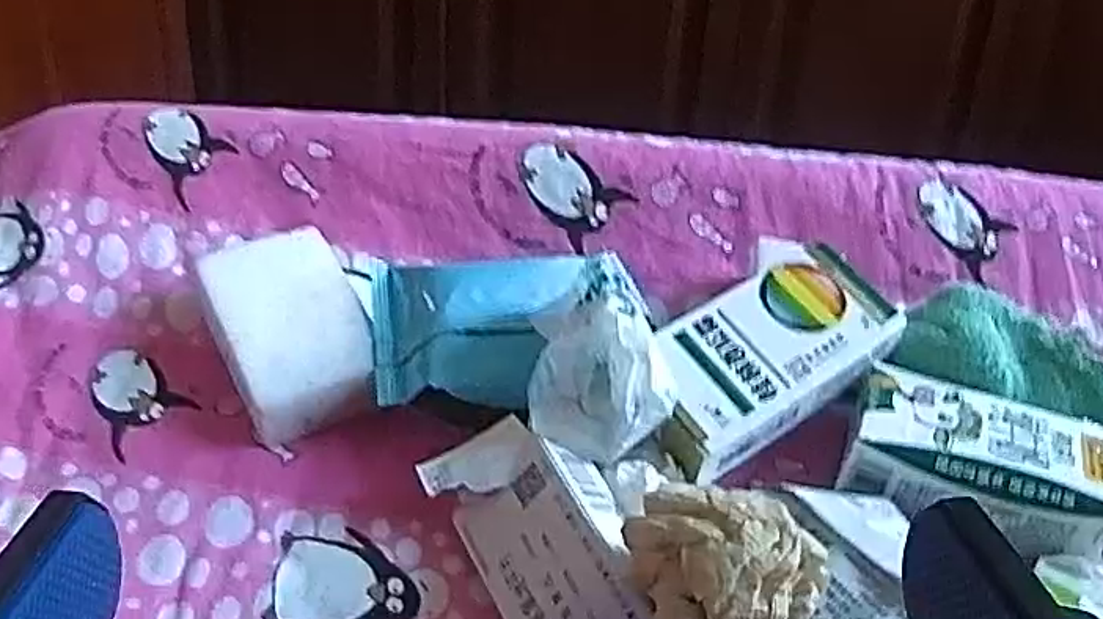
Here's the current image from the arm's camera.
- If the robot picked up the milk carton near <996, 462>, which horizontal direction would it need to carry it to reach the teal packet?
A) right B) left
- B
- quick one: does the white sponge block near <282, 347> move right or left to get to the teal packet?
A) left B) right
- B
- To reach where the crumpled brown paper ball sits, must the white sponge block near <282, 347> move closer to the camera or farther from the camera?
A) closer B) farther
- A
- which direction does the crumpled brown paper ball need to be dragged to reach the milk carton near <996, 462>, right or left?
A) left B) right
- B
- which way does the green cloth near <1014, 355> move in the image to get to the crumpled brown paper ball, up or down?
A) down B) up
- A
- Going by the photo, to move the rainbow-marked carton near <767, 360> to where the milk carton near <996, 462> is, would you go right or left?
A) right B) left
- A
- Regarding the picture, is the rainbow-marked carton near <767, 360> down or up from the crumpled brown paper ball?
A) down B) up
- B
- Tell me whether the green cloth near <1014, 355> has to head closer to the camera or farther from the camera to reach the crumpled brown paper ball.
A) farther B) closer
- B
